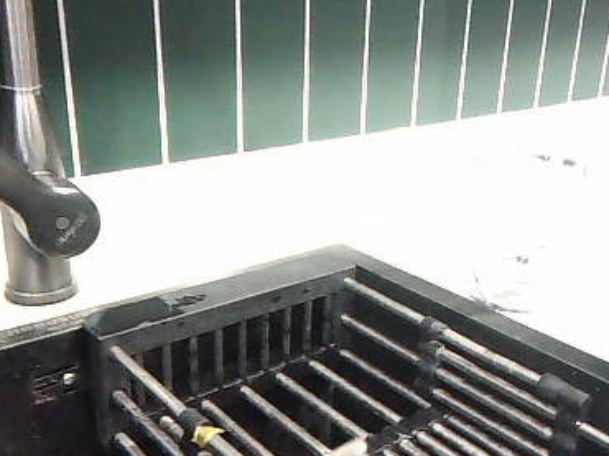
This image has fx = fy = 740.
Operator: Quick one: depth of the spot at (241, 369)? Tell me briefly.
Robot: About 0.540 metres.
Operator: How far off is the spot at (78, 114) from whoever took this picture? Tell me briefly.
Robot: 0.593 metres or so.
Operator: Please tell me the depth of the spot at (104, 435) as seen from the camera. Answer in a sentence.
Robot: It's roughly 0.485 metres from the lens.
